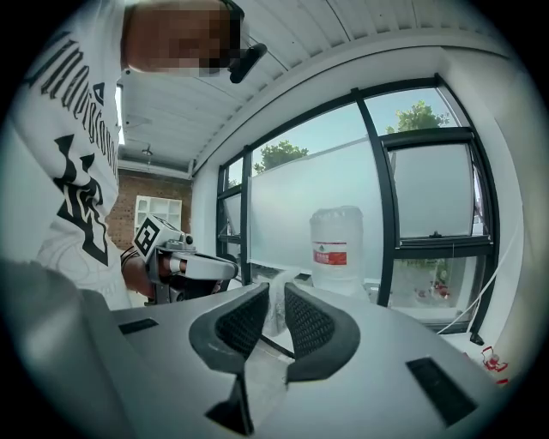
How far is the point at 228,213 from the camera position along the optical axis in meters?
2.329

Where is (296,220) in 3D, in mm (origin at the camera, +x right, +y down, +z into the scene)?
(217, -2, 1370)

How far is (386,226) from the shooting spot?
2.458 ft

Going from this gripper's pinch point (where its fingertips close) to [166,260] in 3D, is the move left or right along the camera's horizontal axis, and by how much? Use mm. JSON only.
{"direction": "left", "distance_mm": 168}

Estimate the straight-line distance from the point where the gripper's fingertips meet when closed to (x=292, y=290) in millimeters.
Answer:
23

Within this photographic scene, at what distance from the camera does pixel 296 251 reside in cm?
136.1

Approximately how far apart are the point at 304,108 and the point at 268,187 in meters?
1.068

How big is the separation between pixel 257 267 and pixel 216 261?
173.4 cm

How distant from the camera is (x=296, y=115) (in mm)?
1321

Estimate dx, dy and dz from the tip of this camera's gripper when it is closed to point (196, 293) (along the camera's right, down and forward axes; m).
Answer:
(-0.137, 0.078, 0.086)

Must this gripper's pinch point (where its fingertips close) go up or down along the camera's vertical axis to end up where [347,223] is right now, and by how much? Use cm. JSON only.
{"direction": "up", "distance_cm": 4.3}

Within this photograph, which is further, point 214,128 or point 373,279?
point 214,128

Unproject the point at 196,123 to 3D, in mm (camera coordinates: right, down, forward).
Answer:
(-1278, -1570, 1605)

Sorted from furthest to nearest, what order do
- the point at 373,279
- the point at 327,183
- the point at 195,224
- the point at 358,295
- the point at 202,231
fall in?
the point at 195,224 > the point at 202,231 > the point at 327,183 > the point at 373,279 > the point at 358,295

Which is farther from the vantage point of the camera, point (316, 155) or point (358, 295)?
point (316, 155)

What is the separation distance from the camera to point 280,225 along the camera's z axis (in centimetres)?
151.1

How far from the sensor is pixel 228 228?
2.306 meters

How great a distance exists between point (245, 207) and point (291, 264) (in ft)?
3.421

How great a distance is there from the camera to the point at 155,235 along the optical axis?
0.167 metres

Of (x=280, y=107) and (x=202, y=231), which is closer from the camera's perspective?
(x=280, y=107)

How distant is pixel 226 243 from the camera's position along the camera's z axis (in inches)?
97.60

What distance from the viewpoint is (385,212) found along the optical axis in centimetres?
75.7

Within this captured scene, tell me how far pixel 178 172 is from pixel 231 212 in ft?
6.063

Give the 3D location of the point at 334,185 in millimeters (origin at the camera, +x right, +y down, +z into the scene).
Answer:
(533, -325, 1109)

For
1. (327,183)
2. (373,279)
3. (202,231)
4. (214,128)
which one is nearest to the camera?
(373,279)

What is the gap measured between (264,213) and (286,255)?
603 mm

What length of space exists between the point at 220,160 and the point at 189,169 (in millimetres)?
1034
